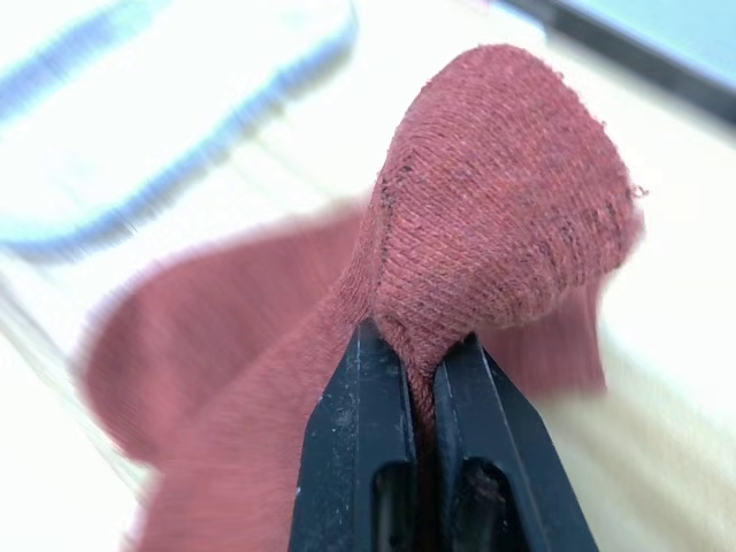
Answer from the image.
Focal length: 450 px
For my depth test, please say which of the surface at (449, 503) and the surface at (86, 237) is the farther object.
The surface at (86, 237)

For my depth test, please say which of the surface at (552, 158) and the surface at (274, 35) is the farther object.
The surface at (274, 35)

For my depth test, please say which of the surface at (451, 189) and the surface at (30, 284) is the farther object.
The surface at (30, 284)

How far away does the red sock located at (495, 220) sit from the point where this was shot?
67 mm

